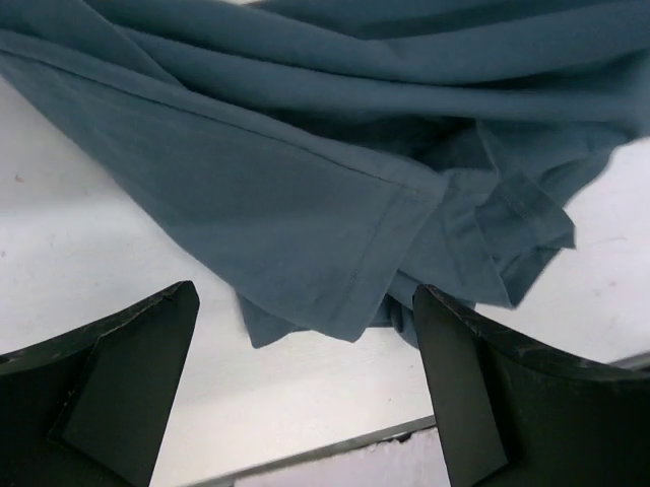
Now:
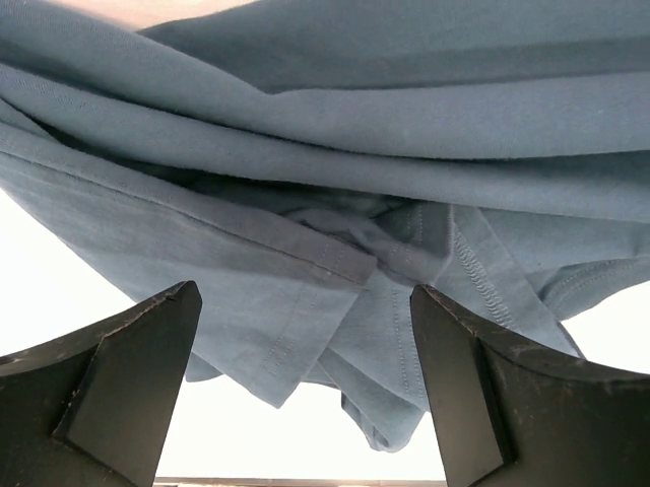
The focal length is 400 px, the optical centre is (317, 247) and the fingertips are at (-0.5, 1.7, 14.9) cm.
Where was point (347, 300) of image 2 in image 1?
[421, 219]
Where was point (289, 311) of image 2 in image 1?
[370, 238]
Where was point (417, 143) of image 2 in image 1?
[468, 71]
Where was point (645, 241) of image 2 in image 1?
[594, 139]
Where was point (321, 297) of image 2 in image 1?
[399, 219]
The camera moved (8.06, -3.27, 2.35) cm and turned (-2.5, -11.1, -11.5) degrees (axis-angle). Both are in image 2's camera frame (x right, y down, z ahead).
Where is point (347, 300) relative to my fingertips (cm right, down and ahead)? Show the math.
In image 1: (421, 219)
Lens distortion: small
Corrected for the turn = (421, 219) rotated by (2.5, 11.1, 11.5) degrees = (515, 230)
Parallax in x = 515 − 347 = 168 px
Pixels from centre = 515 − 317 = 198 px
Depth = (focal length × move right − pixels from centre × move ahead) / parallax = (400 × 8.06 − 198 × 2.35) / 168 = (3224 − 465.3) / 168 = 2758.7 / 168 = 16.4 cm
Right of the camera = (x − centre x) × depth / focal length = (347 − 317) × 16.4 / 400 = 1.2 cm
Down from the camera = (y − centre y) × depth / focal length = (300 − 247) × 16.4 / 400 = 2.2 cm
From the fingertips = (right, down, depth) − fingertips = (1.2, 2.2, 16.4) − (-0.5, 1.7, 14.9) = (1.7, 0.5, 1.5) cm
Between the fingers? maybe
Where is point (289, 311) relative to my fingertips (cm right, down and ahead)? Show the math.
In image 1: (370, 238)
Lens distortion: small
Corrected for the turn = (370, 238) rotated by (2.5, 11.1, 11.5) degrees = (454, 239)
Parallax in x = 454 − 289 = 165 px
Pixels from centre = 454 − 317 = 137 px
Depth = (focal length × move right − pixels from centre × move ahead) / parallax = (400 × 8.06 − 137 × 2.35) / 165 = (3224 − 321.95) / 165 = 2902.05 / 165 = 17.6 cm
Right of the camera = (x − centre x) × depth / focal length = (289 − 317) × 17.6 / 400 = -1.2 cm
Down from the camera = (y − centre y) × depth / focal length = (311 − 247) × 17.6 / 400 = 2.8 cm
From the fingertips = (right, down, depth) − fingertips = (-1.2, 2.8, 17.6) − (-0.5, 1.7, 14.9) = (-0.7, 1.1, 2.7) cm
Between the fingers? no
